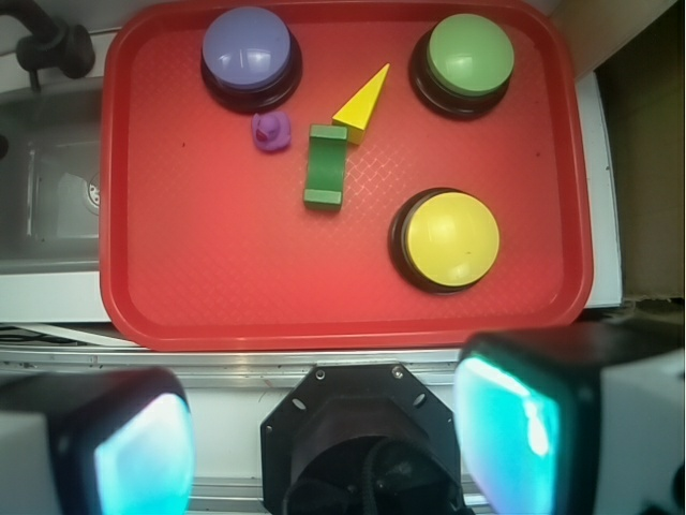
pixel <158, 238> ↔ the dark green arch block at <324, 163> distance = 16 centimeters
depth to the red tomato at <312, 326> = red tomato not visible
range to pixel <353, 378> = 28 centimeters
